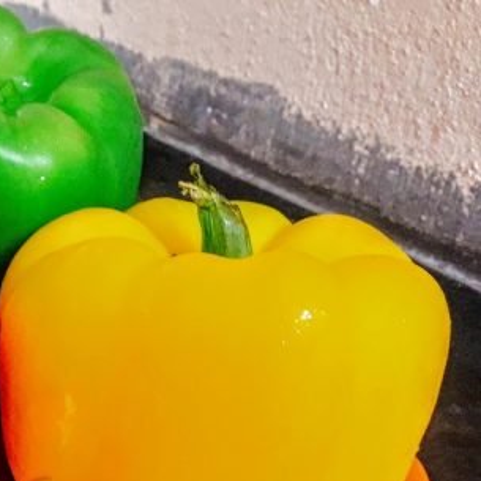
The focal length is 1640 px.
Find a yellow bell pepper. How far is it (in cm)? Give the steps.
Location: (215, 385)
Edge pixels: (0, 379), (436, 391)
Span in pixels = sqrt((436 - 0)^2 + (391 - 379)^2) = 436 px
Real span: about 9.2 cm
Distance = focal length * real span / span in pixels = 1640 * 9.2 / 436 = 34.6 cm
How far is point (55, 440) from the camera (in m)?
0.360
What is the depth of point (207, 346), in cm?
33.4
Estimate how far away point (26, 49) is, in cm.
43.0
